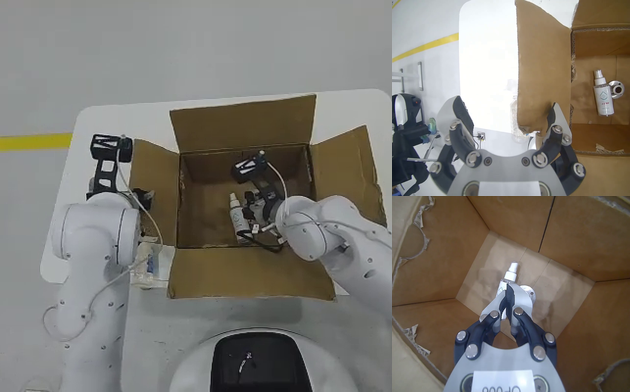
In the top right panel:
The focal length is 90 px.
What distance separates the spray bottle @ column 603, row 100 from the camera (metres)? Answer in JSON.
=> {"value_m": 0.24}
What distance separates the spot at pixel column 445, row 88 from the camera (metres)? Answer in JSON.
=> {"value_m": 1.26}
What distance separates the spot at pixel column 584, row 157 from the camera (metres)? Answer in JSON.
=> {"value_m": 0.16}
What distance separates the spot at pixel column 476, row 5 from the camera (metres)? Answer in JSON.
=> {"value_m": 0.36}
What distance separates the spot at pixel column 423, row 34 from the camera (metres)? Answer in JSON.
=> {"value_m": 1.32}
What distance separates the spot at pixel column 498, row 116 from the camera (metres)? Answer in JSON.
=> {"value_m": 0.39}
